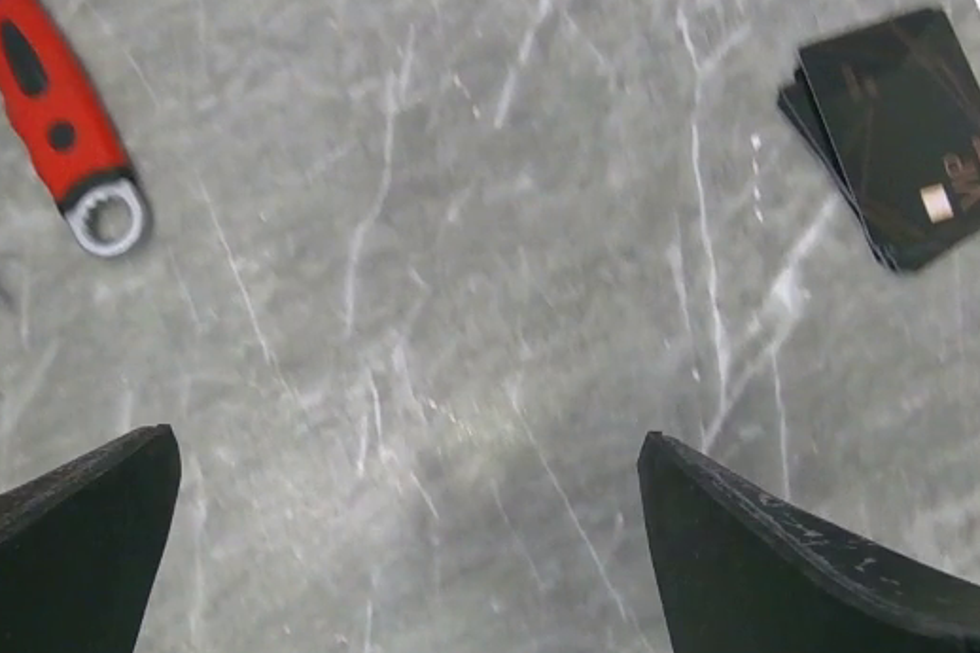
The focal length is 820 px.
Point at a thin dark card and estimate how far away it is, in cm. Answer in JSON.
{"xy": [899, 106], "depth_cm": 30.9}
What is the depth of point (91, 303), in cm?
34.3
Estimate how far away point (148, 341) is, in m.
0.338
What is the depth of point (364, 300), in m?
0.330
